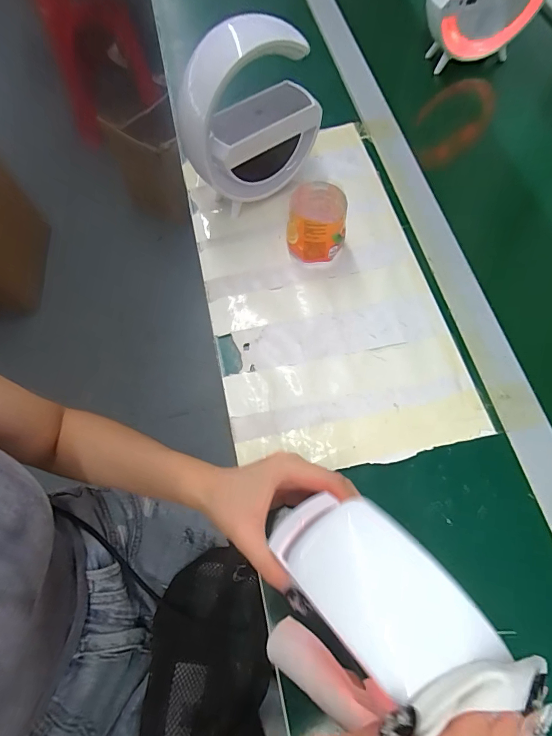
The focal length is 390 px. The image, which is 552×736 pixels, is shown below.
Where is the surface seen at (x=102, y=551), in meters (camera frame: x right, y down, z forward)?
(-0.191, 0.203, 0.417)

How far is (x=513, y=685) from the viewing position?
0.15m

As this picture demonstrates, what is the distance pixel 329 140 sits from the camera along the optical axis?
0.56m

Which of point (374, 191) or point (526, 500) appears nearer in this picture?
point (526, 500)

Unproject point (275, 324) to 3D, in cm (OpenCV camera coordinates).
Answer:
(-0.1, -4.4, 42.1)

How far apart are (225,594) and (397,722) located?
321mm

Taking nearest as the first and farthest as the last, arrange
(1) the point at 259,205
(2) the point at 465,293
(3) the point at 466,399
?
(3) the point at 466,399
(2) the point at 465,293
(1) the point at 259,205

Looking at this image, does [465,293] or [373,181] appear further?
[373,181]

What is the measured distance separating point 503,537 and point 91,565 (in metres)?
0.41

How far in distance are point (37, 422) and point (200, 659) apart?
30.3 cm

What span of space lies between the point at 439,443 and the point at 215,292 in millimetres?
278

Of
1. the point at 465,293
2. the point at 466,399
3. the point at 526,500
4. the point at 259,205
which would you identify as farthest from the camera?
the point at 259,205

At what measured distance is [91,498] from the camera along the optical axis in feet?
1.54

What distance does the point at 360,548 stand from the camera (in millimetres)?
193

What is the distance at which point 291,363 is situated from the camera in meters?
0.40

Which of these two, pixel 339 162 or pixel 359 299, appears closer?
pixel 359 299

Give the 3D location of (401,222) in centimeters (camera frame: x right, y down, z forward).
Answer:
(14.5, -16.6, 47.3)

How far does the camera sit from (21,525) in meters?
0.26

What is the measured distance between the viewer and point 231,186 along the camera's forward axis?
45.0 centimetres

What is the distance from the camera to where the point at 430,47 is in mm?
613

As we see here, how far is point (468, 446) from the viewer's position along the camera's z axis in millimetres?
356

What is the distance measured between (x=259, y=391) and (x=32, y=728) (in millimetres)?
377

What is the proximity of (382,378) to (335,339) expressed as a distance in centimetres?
6.2
